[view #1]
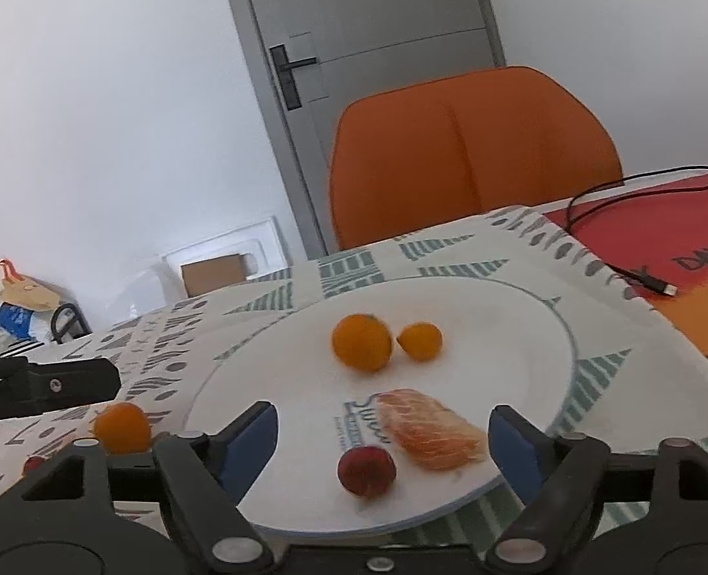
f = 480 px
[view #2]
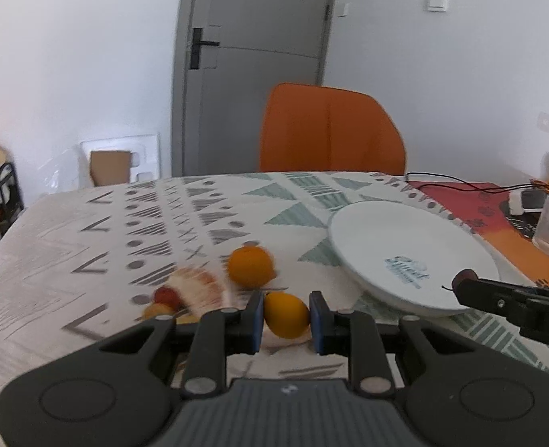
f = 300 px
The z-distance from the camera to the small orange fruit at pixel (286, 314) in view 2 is 5 inches.
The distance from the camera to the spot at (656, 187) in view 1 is 18 inches.
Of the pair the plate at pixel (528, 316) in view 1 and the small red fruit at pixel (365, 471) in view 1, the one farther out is the plate.
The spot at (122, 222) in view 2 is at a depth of 13 inches.
